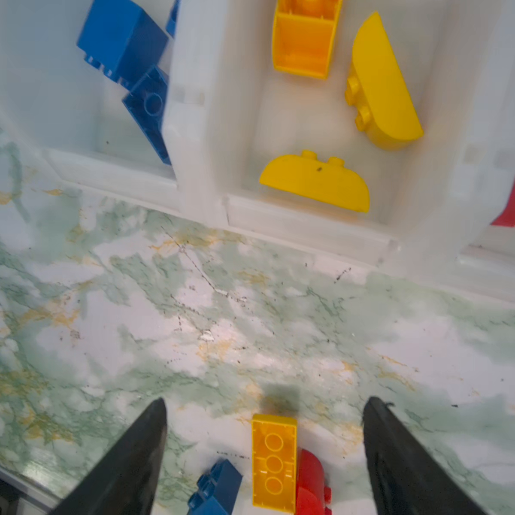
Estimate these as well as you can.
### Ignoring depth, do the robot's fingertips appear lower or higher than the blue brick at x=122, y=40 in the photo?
Lower

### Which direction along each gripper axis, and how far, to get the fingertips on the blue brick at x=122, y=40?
8.3 cm left, 11.6 cm up, 14.8 cm forward

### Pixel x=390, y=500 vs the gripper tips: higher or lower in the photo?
Lower

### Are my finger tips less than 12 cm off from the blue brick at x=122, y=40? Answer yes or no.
No

